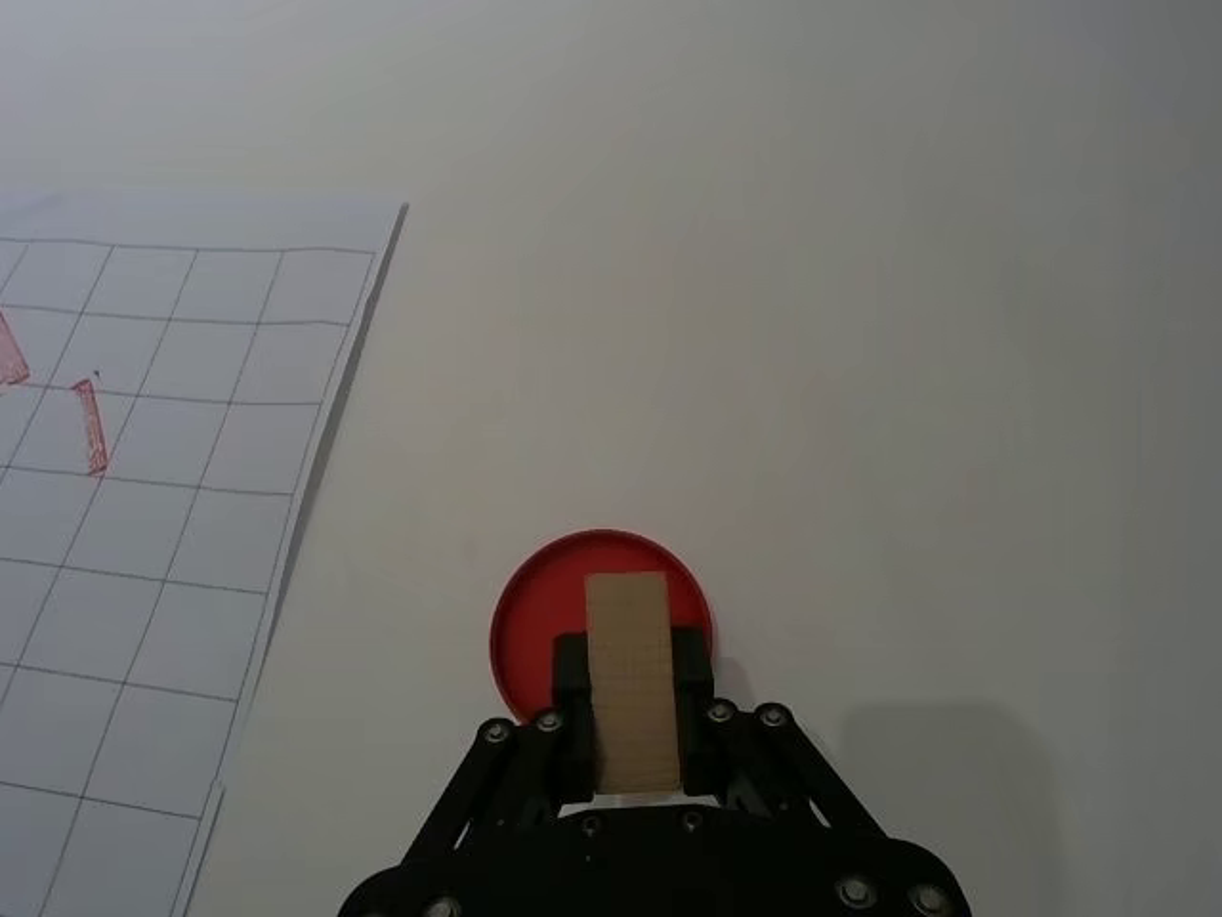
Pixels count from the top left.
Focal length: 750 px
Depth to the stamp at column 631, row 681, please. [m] Depth: 0.160 m.
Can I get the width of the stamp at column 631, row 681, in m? About 0.017 m, judging by the image.
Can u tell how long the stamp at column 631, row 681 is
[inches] It's 1.8 in long.
